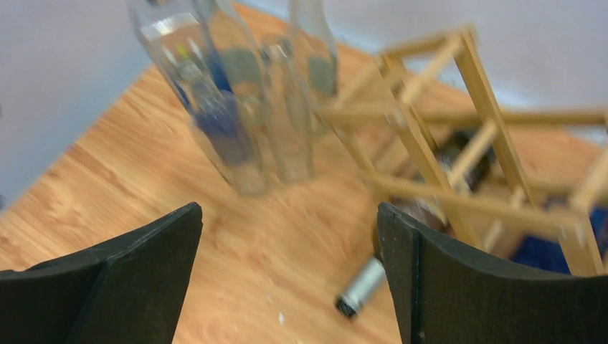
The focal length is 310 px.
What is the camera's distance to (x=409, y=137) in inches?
10.72

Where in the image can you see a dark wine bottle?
(482,166)

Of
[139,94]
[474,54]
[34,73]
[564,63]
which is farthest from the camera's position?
[139,94]

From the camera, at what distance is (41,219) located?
497 millimetres

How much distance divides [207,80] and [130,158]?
0.299 metres

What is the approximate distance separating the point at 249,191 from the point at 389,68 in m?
0.273

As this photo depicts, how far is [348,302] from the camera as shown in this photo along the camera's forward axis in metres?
0.330

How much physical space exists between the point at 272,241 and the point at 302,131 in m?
0.183

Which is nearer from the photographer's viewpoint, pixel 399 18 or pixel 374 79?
pixel 374 79

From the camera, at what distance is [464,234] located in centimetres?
32.9

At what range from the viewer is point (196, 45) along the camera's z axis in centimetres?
29.4

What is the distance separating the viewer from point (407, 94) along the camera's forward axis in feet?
0.871

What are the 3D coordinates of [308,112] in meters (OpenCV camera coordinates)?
(0.008, -0.065, 0.344)

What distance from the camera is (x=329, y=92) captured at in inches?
17.00

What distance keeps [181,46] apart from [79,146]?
397 mm

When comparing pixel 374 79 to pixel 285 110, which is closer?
pixel 285 110

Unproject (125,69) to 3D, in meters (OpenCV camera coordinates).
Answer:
(-0.360, -0.208, 0.629)

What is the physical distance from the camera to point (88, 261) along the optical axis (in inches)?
3.04
